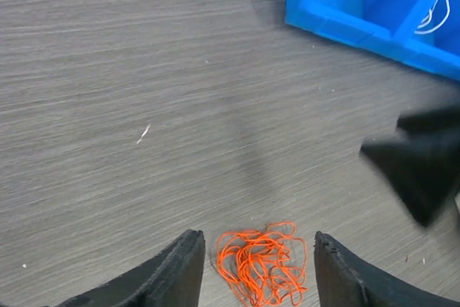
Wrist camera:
the blue bin located at [378, 21] distance along gripper axis ... 39.2 centimetres
the blue bin located at [378, 21] lateral side ... right
